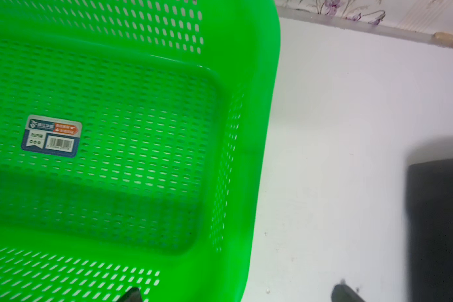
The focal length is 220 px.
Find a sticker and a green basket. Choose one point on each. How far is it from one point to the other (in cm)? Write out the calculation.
Sticker: at (51, 135), depth ~ 22.2 cm
Green basket: at (147, 58), depth ~ 23.2 cm
Difference across the image ~ 12.0 cm
Depth difference = 23.2 - 22.2 = 1.0 cm
Straight-line distance = sqrt(difference across the image**2 + depth difference**2) = sqrt(12.0**2 + 1.0**2) = 12.0 cm
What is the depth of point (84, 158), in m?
0.22
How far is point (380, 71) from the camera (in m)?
0.25
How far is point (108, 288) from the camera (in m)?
0.17
